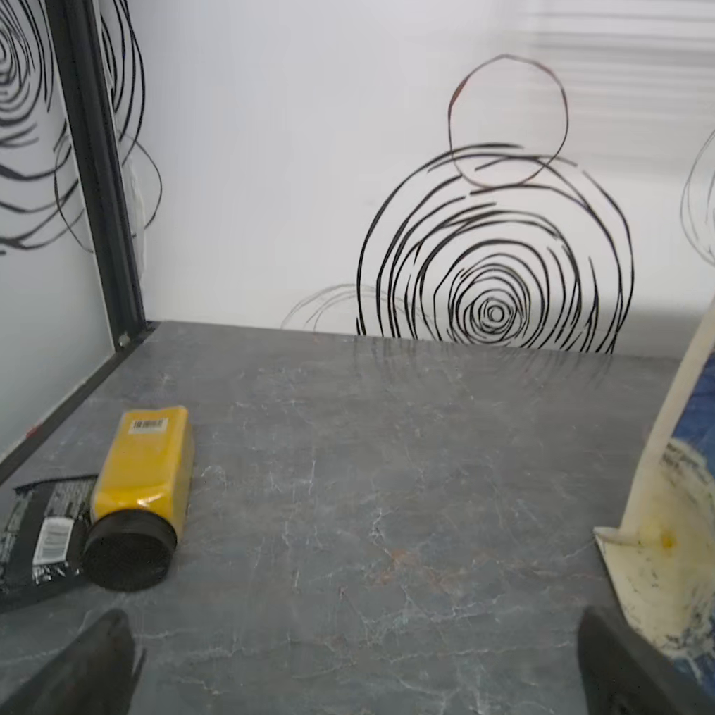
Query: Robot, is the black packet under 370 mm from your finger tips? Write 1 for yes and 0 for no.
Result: 1
